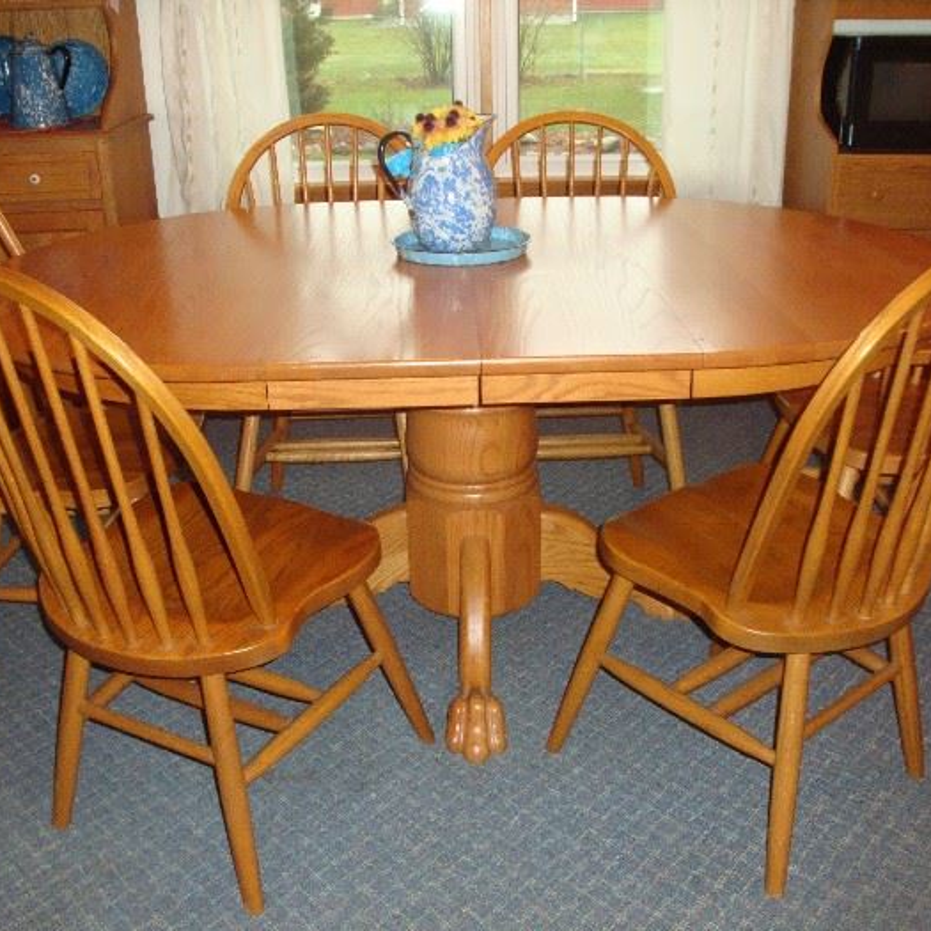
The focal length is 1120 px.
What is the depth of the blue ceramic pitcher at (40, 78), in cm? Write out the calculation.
Endpoints: (38, 41), (36, 130)
Actual size ≈ 22.2 cm
Size in the image = √((38 - 36)² + (130 - 41)²) = 89 px
Distance from the camera = focal length × actual size / size in the image = 1120 × 22.2 / 89 = 279.4 cm
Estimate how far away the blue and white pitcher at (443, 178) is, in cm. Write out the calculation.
Endpoints: (440, 107), (440, 253)
Actual size ≈ 21.8 cm
Size in the image = 253 - 107 = 146 px
Distance from the camera = focal length × actual size / size in the image = 1120 × 21.8 / 146 = 167.2 cm
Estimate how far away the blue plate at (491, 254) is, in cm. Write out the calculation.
Endpoints: (395, 249), (529, 243)
Actual size ≈ 20.9 cm
Size in the image = √((529 - 395)² + (249 - 243)²) = 134 px
Distance from the camera = focal length × actual size / size in the image = 1120 × 20.9 / 134 = 174.7 cm
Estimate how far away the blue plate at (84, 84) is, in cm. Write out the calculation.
Endpoints: (72, 38), (93, 117)
Actual size ≈ 21.5 cm
Size in the image = √((93 - 72)² + (117 - 38)²) = 82 px
Distance from the camera = focal length × actual size / size in the image = 1120 × 21.5 / 82 = 293.7 cm
